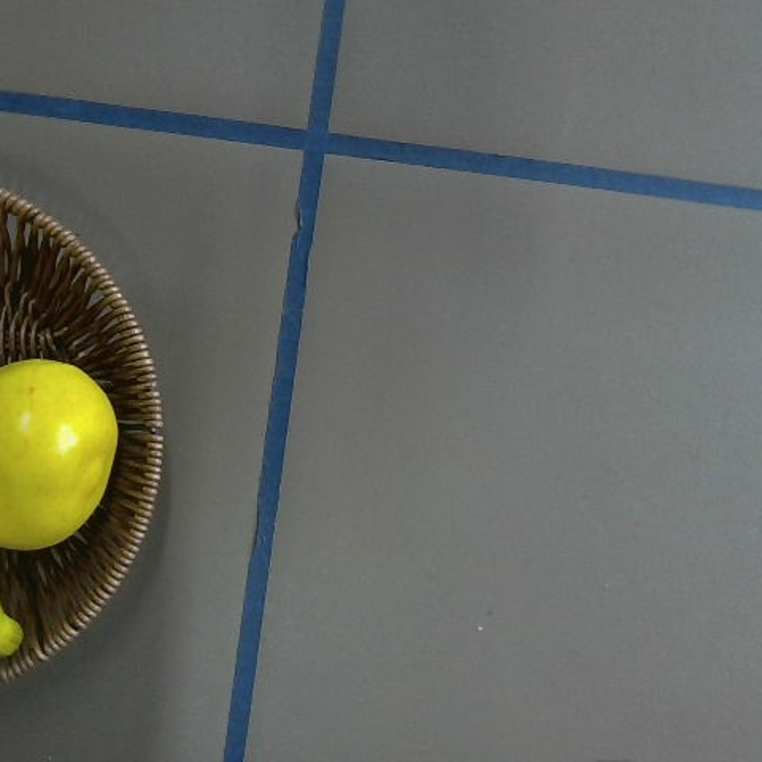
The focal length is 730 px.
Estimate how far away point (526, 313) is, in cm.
35.9
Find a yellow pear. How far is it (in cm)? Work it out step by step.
Location: (26, 451)
Opposite edges: (5, 365), (66, 538)
Apparent span = √((66 − 5)² + (538 − 365)²) = 183 px
True span ≈ 7.3 cm
Distance from the camera = focal length × true span / apparent span = 730 × 7.3 / 183 = 29.1 cm
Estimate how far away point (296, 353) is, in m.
0.36
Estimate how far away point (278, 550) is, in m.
0.36
